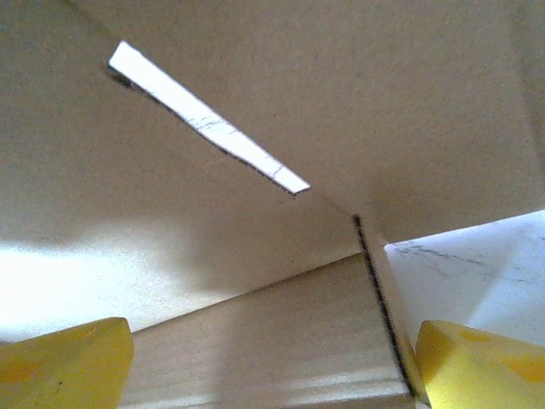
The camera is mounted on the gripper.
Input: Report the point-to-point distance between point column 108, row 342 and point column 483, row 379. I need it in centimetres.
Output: about 8.3 centimeters
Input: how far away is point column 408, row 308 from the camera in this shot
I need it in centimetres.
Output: about 12.0 centimeters
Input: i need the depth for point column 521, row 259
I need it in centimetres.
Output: about 10.4 centimeters
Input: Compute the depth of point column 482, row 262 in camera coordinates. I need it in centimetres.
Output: about 11.1 centimeters
